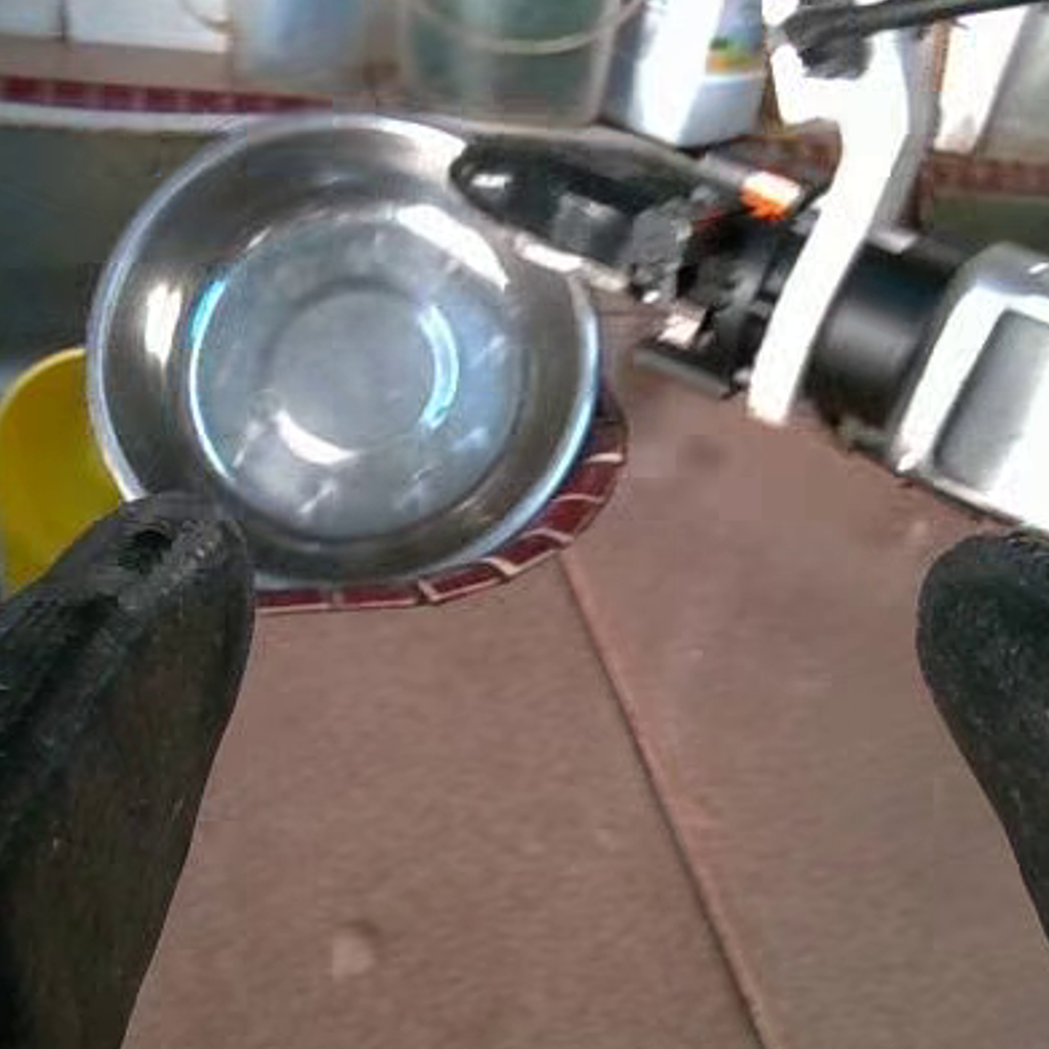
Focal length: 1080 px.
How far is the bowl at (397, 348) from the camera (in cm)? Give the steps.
True span ≈ 14.4 cm
Endpoints: (89, 348), (596, 348)
Span in the image = 596 - 89 = 507 px
Distance from the camera = focal length × true span / span in the image = 1080 × 14.4 / 507 = 30.7 cm
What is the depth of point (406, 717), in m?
0.222
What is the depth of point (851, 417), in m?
0.275
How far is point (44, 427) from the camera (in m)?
0.414
